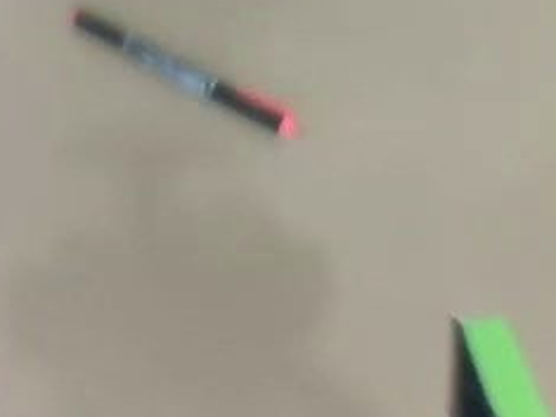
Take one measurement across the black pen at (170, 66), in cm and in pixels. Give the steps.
Actual size ≈ 13.6 cm
Edge pixels: (73, 19), (297, 128)
Size in the image = √((297 − 73)² + (128 − 19)²) = 249 px
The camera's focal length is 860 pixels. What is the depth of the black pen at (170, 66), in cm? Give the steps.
Depth = focal length × actual size ÷ size in the image = 860 × 13.6 ÷ 249 = 47.0 cm
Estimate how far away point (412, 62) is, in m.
0.468
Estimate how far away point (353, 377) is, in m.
0.452
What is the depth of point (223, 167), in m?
0.465
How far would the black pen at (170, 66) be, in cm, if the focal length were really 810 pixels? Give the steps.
Depth = focal length × actual size ÷ size in the image = 810 × 13.6 ÷ 249 = 44.2 cm
